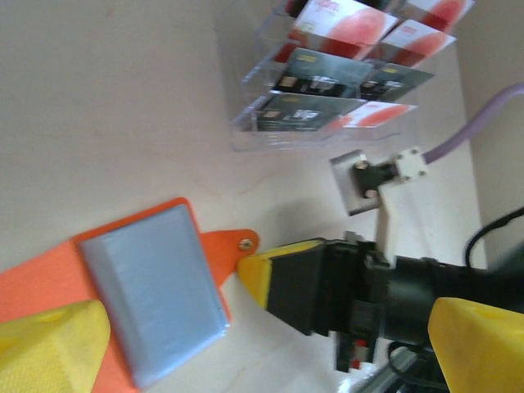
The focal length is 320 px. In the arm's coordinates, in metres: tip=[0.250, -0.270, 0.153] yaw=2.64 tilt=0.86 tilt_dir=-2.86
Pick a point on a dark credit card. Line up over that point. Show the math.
Dark credit card: at (315, 73)
Where the gripper would land: (134, 275)
Gap right in the image ≈ 0.107 m
Gap up in the image ≈ 0.138 m
Image right, in the arm's axes = (cos(yaw), sin(yaw)) = (cos(2.64), sin(2.64)) = (-0.877, 0.481)
Image up, in the arm's axes = (-sin(yaw), cos(yaw)) = (-0.481, -0.877)
Move = gap right × image right + gap up × image up = 0.107 × (-0.877, 0.481) + 0.138 × (-0.481, -0.877) = (-0.160, -0.070) m
Goal = tip + move = (0.250, -0.270) + (-0.160, -0.070) = (0.090, -0.340) m
Length of the move = √((-0.160)² + (-0.070)²) = 0.175 m
Lined up before moving (within 0.02 m)? 0.175 ≥ 0.02, so no
